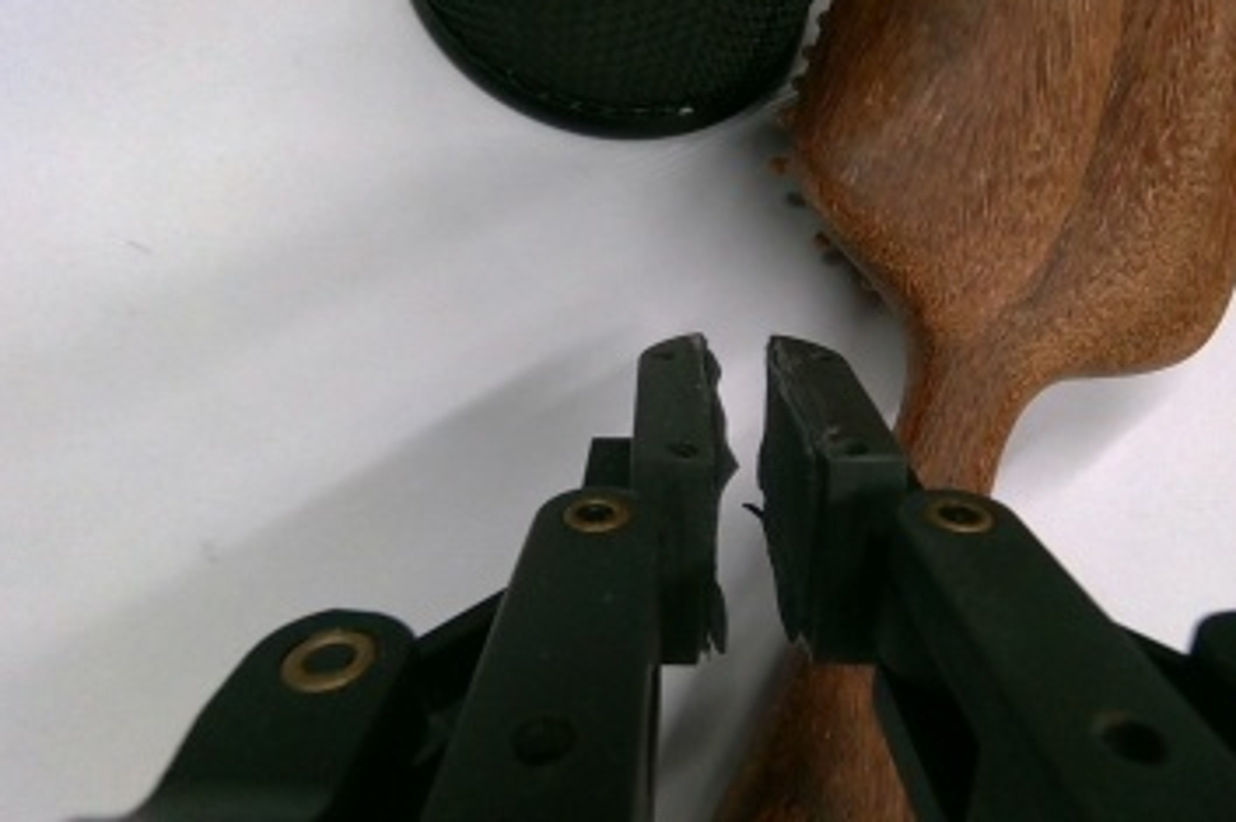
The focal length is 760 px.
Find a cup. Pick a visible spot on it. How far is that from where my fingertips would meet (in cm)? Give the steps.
Where the fingertips would meet: pixel (753, 416), depth ≈ 11.2 cm
Cup: pixel (621, 43), depth ≈ 12.6 cm
Ahead = object depth - fingertip depth = 12.6 - 11.2 = 1.4 cm
Right of the fingertips ≈ -2.1 cm
Down from the fingertips ≈ -6.2 cm
Total distance = sqrt(ahead^2 + right^2 + down^2) = sqrt(1.4^2 + (-2.1)^2 + (-6.2)^2) = 6.7 cm
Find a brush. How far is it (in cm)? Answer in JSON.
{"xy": [1062, 176], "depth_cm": 11.6}
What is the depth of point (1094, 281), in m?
0.12
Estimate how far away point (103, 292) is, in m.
0.12
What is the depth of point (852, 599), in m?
0.07
